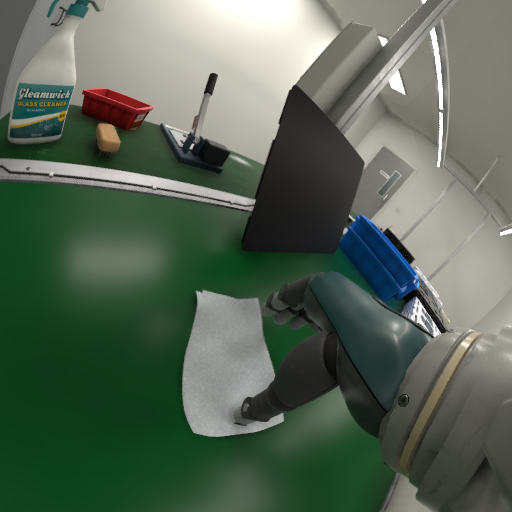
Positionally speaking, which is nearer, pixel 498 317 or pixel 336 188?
pixel 336 188

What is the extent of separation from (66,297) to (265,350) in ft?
0.61

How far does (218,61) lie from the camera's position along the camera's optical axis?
161.4 centimetres

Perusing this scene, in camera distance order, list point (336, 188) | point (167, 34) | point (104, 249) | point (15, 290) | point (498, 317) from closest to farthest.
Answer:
point (15, 290)
point (104, 249)
point (336, 188)
point (167, 34)
point (498, 317)

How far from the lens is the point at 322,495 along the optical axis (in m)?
0.11

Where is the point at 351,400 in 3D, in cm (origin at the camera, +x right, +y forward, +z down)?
(3.6, 6.5, 5.4)

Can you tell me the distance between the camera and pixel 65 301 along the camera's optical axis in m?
0.13

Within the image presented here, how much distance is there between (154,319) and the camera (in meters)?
0.17

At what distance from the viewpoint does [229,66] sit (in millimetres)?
1710

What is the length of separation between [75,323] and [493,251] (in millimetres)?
4542

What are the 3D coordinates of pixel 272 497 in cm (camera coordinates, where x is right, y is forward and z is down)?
(1.3, 10.1, 19.5)

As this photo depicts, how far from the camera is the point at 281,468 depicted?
12.7 cm

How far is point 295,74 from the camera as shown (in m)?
2.08

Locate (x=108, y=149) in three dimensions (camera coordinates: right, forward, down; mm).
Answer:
(-234, 268, -169)

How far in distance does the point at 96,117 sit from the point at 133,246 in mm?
420

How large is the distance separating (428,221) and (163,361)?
423.7 centimetres

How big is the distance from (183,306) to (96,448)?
0.493ft

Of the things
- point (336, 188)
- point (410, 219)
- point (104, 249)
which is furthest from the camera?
point (410, 219)

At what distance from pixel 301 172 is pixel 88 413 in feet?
1.32

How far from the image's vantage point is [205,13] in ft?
3.63

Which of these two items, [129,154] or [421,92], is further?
[421,92]

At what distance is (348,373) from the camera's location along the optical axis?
0.225 ft

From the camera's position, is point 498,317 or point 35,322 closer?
point 35,322
